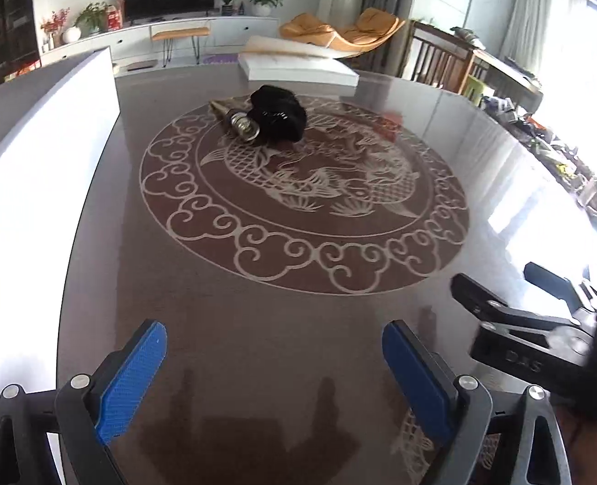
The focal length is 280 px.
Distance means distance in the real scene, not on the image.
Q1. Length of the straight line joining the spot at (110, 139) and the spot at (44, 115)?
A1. That's roughly 15.0 cm.

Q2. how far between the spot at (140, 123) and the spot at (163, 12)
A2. 268.7 cm or so.

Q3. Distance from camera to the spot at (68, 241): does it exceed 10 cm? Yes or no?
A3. yes

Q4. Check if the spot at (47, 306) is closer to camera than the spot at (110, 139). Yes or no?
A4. yes

